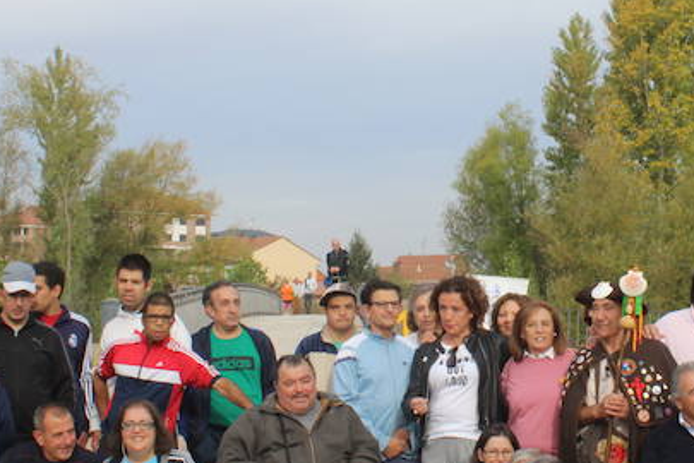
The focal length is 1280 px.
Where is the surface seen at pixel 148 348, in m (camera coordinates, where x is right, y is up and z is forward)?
(-1.20, -0.71, 8.10)

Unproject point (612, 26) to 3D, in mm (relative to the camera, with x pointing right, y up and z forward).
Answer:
(8093, 6263, 38187)

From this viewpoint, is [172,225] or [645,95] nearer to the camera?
[645,95]

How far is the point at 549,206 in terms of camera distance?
3576 cm

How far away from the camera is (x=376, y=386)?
7935mm

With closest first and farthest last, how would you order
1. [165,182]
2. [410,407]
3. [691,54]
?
1. [410,407]
2. [691,54]
3. [165,182]

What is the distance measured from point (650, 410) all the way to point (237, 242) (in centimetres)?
5029

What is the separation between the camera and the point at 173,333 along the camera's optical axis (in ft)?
26.9

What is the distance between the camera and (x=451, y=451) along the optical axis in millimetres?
7611

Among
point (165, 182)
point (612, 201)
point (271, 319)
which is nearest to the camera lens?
point (271, 319)

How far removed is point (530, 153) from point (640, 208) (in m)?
24.1

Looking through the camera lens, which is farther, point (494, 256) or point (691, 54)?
point (494, 256)

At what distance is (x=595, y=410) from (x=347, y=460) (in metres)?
1.49

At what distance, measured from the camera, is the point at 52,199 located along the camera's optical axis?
130ft

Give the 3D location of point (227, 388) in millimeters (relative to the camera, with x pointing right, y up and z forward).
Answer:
(-739, -980, 8237)

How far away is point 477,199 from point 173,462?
45.4 m

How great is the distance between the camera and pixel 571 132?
154 feet

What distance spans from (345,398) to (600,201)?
20.6 m

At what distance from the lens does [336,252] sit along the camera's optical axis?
31338mm

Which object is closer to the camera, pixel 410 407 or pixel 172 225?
pixel 410 407

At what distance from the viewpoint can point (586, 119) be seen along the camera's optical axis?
4677cm

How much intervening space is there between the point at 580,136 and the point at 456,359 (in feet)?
128

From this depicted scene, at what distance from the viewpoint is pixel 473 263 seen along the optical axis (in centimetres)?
5162
